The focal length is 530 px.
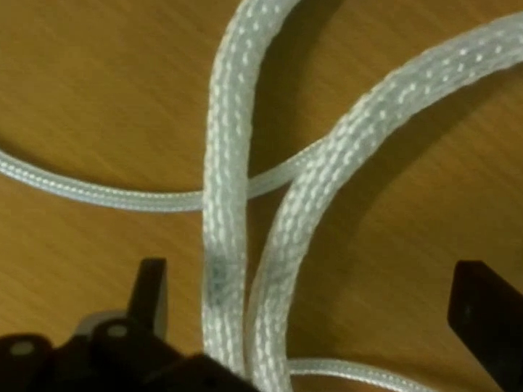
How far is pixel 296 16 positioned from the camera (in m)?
0.167

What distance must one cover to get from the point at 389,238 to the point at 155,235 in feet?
0.264

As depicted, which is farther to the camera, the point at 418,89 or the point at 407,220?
the point at 407,220

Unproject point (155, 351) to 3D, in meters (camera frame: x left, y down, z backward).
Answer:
(0.021, 0.031, -0.106)

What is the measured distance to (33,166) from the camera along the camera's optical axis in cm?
16.9

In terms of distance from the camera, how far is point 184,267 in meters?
0.184

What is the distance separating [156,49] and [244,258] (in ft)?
0.235

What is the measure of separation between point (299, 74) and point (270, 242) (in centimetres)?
5.5

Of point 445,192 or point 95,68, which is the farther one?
point 445,192

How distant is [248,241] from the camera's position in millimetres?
183

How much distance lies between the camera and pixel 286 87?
17.2 centimetres

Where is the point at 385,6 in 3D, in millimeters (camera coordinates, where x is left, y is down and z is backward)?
(-38, -58, -169)

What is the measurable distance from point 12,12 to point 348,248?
0.133 metres

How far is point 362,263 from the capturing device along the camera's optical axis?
18.9 cm

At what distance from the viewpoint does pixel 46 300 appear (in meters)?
0.183

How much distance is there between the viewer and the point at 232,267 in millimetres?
170

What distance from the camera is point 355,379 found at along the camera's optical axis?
7.81 inches

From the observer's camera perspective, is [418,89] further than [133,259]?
No

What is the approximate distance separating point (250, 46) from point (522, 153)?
0.098 meters

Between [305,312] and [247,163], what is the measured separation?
61 mm

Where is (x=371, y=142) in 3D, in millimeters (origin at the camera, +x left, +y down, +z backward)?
(-32, -16, -162)
